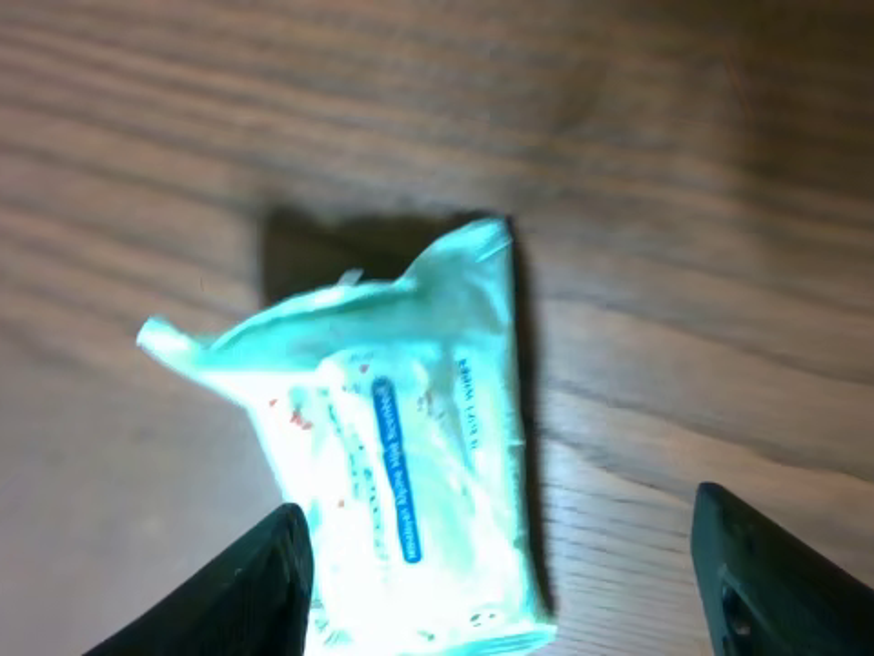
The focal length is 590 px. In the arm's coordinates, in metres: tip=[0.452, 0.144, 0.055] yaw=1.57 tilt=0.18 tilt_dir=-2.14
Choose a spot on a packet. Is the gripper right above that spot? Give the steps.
Packet: at (366, 370)
Where the gripper would land: (517, 403)
Error right in the image ≈ -0.032 m
Error up in the image ≈ 0.013 m
Image right, in the arm's axes = (cos(yaw), sin(yaw)) = (cos(1.57), sin(1.57)) = (0.001, 1.000)
Image up, in the arm's axes = (-sin(yaw), cos(yaw)) = (-1.000, 0.001)
Move = error right × image right + error up × image up = -0.032 × (0.001, 1.000) + 0.013 × (-1.000, 0.001) = (-0.013, -0.032) m
New position = tip + move = (0.452, 0.144) + (-0.013, -0.032) = (0.439, 0.112) m
Length of the move = √((-0.013)² + (-0.032)²) = 0.035 m
Lined up (within 0.02 m)? 0.035 ≥ 0.02, so no
